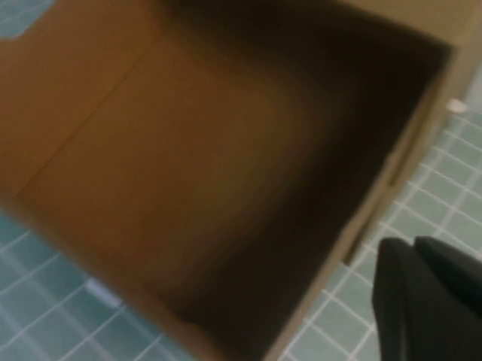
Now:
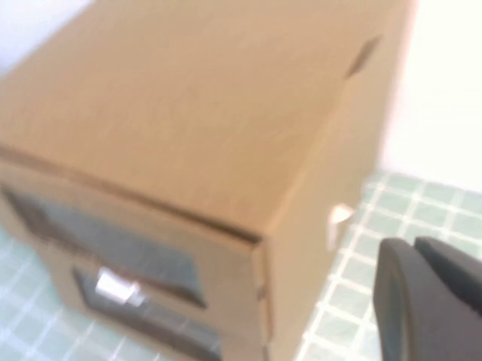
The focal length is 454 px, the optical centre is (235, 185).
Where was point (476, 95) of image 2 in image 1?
out of view
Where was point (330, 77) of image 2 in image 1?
out of view
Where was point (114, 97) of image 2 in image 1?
out of view
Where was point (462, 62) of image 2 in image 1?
out of view
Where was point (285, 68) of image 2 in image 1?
out of view
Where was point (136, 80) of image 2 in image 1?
out of view
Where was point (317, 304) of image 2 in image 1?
[388, 208]
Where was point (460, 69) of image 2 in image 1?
out of view
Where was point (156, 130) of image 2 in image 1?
out of view
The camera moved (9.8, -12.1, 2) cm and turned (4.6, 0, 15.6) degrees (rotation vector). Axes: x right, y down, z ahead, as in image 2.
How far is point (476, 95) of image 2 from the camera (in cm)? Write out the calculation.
Same point in image 1: out of view, so can't triangulate
Estimated depth ≈ 50.9 cm
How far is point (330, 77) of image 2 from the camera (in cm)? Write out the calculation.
Same point in image 1: out of view, so can't triangulate
Estimated depth ≈ 35.9 cm
